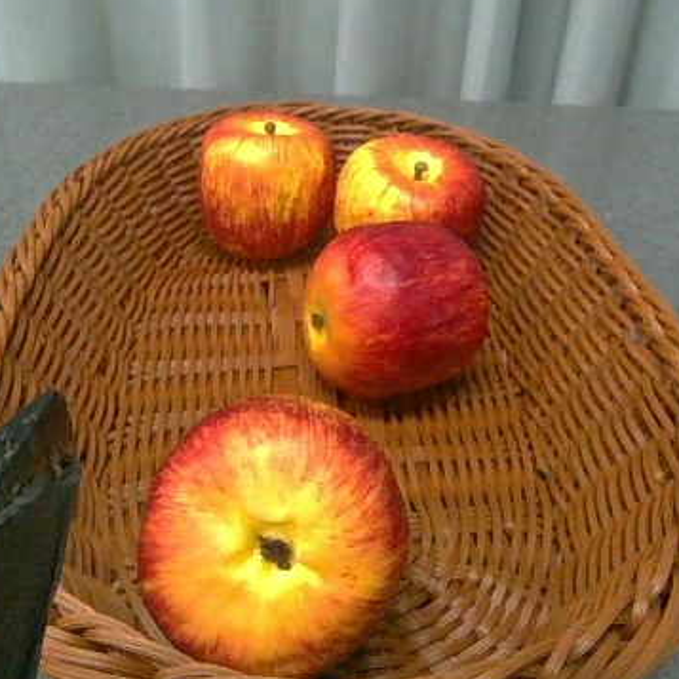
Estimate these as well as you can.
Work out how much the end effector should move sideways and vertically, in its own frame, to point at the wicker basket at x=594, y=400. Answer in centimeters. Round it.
It's 9 centimeters right and 12 centimeters down.
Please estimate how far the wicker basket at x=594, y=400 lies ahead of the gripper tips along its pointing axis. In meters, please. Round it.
Approximately 0.13 meters.
